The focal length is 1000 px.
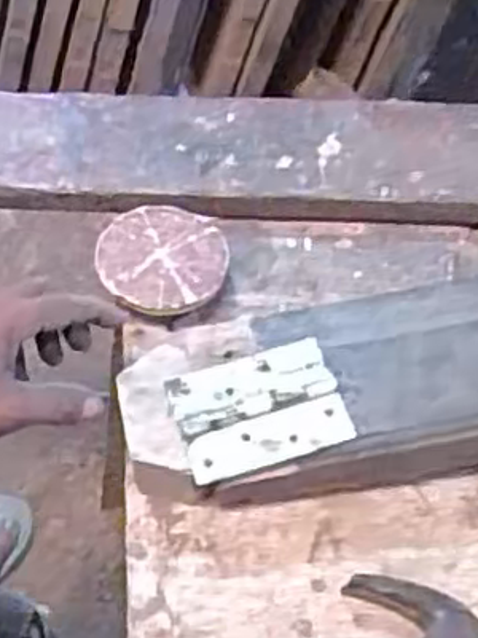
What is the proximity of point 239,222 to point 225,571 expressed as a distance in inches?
10.40

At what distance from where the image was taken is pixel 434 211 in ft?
2.549

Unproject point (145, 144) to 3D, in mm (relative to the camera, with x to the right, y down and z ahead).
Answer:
(-71, -133, 754)

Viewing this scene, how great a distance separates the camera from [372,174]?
76.3 cm

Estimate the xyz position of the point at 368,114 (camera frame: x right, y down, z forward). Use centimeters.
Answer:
(10.4, -16.5, 80.6)

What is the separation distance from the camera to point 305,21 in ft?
5.593

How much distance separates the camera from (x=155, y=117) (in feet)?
2.517

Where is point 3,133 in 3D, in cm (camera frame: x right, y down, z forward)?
(-17.9, -14.1, 74.5)

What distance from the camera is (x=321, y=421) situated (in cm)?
60.4

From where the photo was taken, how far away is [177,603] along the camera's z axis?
23.85 inches

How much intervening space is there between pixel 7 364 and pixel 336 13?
129.4cm

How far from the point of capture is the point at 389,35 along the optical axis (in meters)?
1.733

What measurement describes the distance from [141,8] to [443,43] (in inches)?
21.14

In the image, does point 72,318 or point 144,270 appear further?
point 144,270

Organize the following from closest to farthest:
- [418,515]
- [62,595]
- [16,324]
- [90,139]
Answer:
[16,324]
[418,515]
[90,139]
[62,595]

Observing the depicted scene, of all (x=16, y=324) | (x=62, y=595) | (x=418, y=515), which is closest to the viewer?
(x=16, y=324)

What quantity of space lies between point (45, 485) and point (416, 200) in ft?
2.452

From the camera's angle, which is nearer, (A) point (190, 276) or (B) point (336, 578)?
(B) point (336, 578)

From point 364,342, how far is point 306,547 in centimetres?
13.2

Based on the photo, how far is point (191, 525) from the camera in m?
0.630

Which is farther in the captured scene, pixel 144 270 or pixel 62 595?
pixel 62 595

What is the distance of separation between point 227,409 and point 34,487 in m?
0.781

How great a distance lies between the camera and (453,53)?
5.716ft
